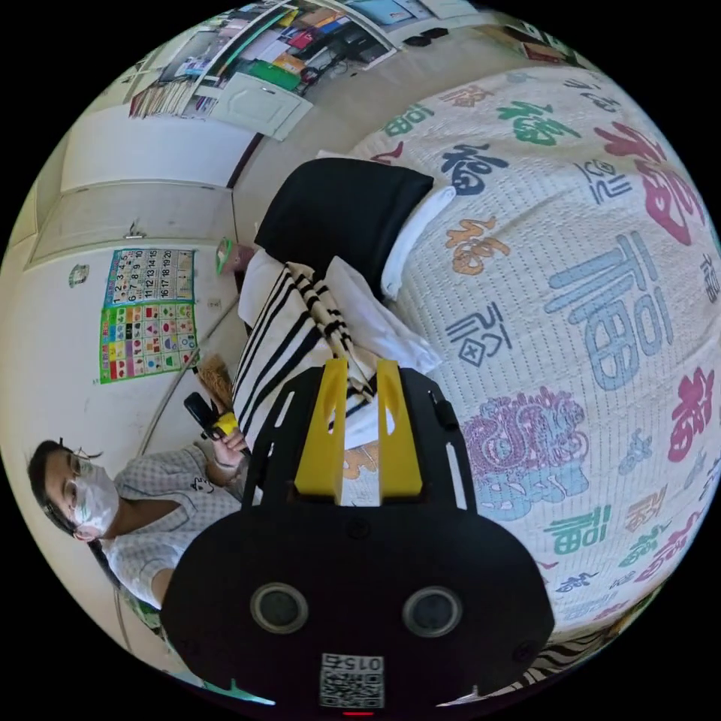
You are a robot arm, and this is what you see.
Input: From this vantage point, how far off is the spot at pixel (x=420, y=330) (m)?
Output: about 0.265 m
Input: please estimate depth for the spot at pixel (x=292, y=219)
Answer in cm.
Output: about 29.1 cm
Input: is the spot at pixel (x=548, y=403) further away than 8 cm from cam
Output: yes
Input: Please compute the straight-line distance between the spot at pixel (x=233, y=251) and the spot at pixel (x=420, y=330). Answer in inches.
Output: about 64.3 in
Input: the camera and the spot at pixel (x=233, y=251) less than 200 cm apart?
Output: yes
